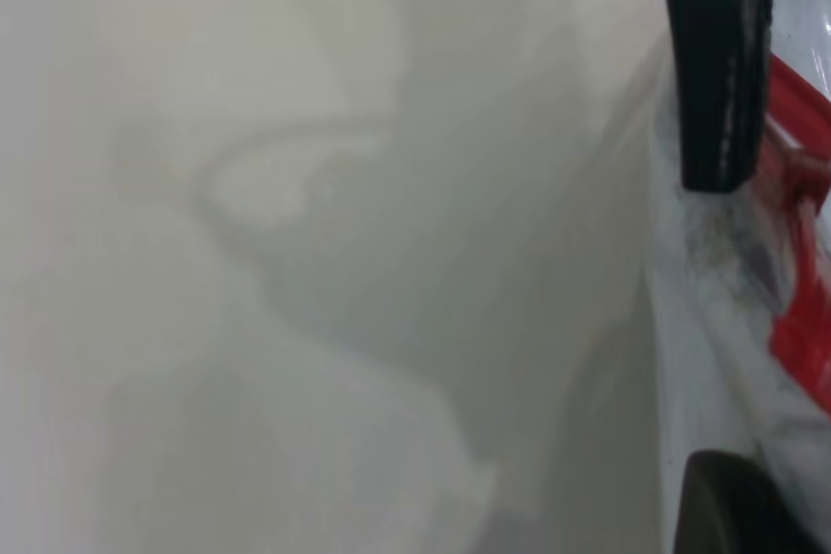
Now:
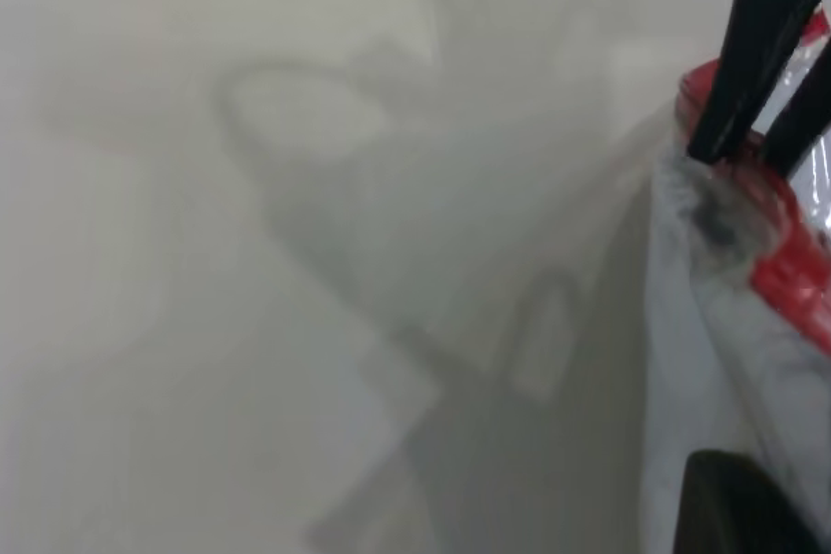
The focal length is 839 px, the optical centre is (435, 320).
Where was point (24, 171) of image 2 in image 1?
[50, 288]
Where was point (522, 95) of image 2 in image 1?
[486, 67]
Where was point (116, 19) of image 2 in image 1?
[92, 124]
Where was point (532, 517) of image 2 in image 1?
[598, 473]
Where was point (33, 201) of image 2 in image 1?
[65, 313]
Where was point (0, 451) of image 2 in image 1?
[98, 545]
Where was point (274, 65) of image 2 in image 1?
[244, 118]
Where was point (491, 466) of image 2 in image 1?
[546, 435]
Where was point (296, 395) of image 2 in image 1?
[345, 420]
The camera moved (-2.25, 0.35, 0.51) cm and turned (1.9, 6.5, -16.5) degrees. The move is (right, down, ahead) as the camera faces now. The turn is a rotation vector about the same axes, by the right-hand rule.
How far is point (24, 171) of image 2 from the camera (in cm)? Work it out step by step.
In image 1: (50, 288)
Lens distortion: small
Corrected for the turn = (50, 288) rotated by (-1.9, -6.5, 16.5) degrees = (-46, 186)
Shift in x = -46 - 24 = -70 px
Pixels from centre = -46 - 435 = -481 px
Depth = (focal length · move right - pixels from centre · move ahead) / shift = (839 · (-2.25) - (-481) · 0.51) / (-70) = (-1887.75 - (-245.31)) / (-70) = -1642.44 / (-70) = 23.5 cm
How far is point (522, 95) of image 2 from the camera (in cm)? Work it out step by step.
In image 1: (486, 67)
Lens distortion: small
Corrected for the turn = (486, 67) rotated by (-1.9, -6.5, 16.5) degrees = (457, 109)
Shift in x = 457 - 522 = -65 px
Pixels from centre = 457 - 435 = 22 px
Depth = (focal length · move right - pixels from centre · move ahead) / shift = (839 · (-2.25) - 22 · 0.51) / (-65) = (-1887.75 - 11.22) / (-65) = -1898.97 / (-65) = 29.2 cm
